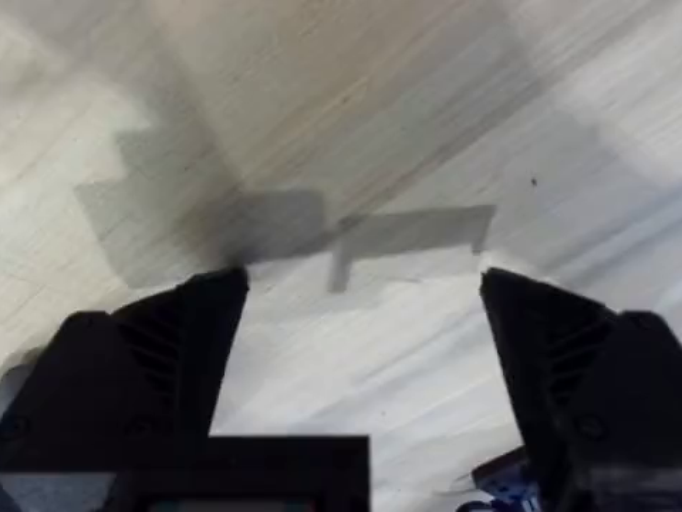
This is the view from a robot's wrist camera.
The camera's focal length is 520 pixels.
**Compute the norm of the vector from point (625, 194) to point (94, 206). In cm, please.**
20.2 centimeters

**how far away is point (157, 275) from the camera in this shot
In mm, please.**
202 millimeters

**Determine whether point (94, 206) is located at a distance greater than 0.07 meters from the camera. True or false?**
true

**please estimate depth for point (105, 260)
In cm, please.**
19.3 centimeters

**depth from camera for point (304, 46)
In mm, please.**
149 millimeters

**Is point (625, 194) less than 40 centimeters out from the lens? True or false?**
true

